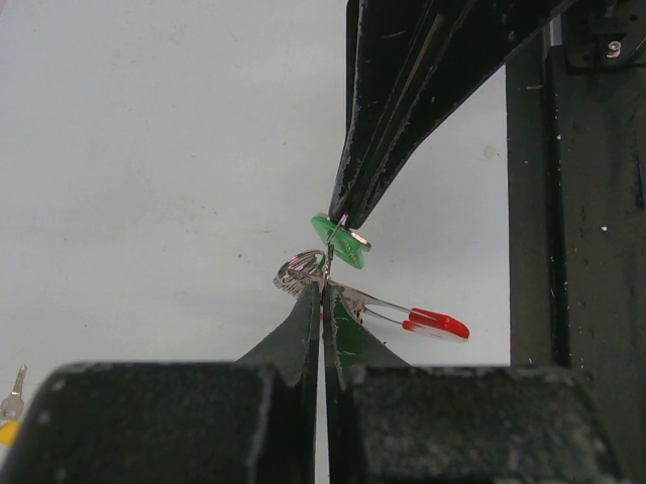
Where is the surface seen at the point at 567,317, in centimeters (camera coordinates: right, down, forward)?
(19.1, 5.7, 31.0)

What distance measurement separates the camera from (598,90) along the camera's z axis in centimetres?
35.1

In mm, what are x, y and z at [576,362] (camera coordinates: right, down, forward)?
(192, 90, 300)

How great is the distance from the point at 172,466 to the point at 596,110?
16.83 inches

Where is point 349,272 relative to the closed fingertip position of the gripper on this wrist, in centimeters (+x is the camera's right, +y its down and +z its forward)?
(2.3, 0.8, 21.2)

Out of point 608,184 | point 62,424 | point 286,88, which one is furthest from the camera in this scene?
point 286,88

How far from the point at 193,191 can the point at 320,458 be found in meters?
0.387

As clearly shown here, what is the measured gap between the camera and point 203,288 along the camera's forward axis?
39.2 cm

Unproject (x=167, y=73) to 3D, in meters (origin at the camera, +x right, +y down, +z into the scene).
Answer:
(-0.195, -0.211, 0.479)

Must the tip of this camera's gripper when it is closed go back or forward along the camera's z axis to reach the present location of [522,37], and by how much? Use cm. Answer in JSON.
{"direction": "back", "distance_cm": 6.4}

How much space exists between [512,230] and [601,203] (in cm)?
7.3

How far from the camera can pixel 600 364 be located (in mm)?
295

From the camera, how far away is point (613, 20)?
1.179ft

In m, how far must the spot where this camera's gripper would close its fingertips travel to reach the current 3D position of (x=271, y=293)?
0.232

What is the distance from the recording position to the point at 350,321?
0.103 metres

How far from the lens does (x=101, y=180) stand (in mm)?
458

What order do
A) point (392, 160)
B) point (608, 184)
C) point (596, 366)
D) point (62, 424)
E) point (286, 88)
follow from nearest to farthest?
point (62, 424) < point (392, 160) < point (596, 366) < point (608, 184) < point (286, 88)

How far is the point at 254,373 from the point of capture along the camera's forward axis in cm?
3.5

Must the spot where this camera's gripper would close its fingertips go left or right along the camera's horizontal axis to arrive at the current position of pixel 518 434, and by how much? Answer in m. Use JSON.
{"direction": "right", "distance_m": 0.017}

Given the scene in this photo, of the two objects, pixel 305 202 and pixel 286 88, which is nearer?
pixel 305 202

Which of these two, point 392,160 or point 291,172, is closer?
point 392,160

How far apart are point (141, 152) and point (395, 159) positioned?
1.384 feet

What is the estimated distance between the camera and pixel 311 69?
1.418 feet

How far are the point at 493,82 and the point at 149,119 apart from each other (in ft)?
1.253

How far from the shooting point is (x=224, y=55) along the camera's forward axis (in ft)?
1.529

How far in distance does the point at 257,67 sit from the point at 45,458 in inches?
18.82

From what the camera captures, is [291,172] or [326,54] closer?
[291,172]
